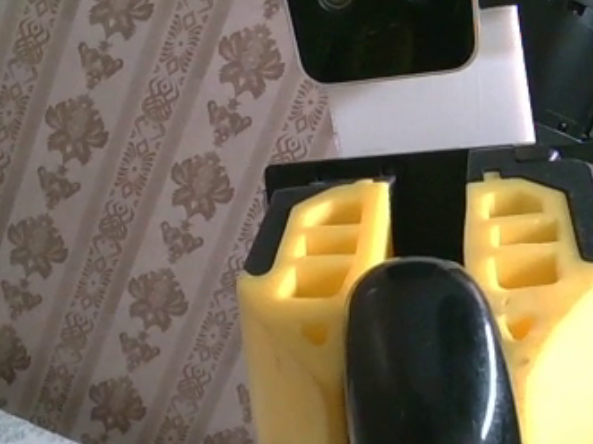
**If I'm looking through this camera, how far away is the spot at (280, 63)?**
70.7 centimeters

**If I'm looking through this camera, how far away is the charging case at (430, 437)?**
7.4 centimeters

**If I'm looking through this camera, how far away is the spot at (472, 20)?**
15.3 centimeters

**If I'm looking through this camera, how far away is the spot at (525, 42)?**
22.6 centimeters

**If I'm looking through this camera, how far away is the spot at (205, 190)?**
73.8 centimeters

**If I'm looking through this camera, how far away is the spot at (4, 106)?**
75.2 centimeters

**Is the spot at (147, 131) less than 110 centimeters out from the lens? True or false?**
True

